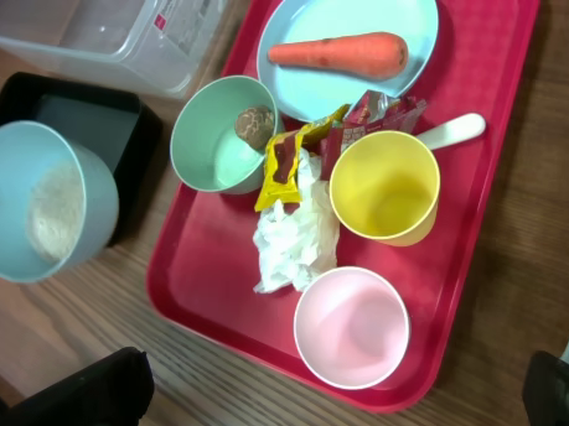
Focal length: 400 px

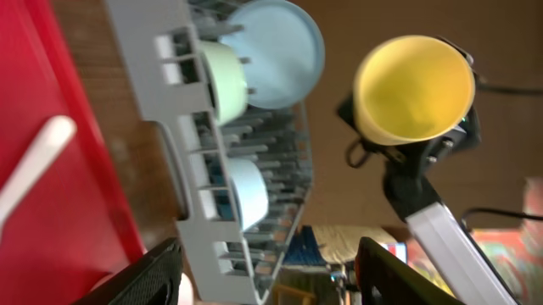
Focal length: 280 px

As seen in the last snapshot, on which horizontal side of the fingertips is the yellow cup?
Right
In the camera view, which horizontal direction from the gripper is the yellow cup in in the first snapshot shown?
Right
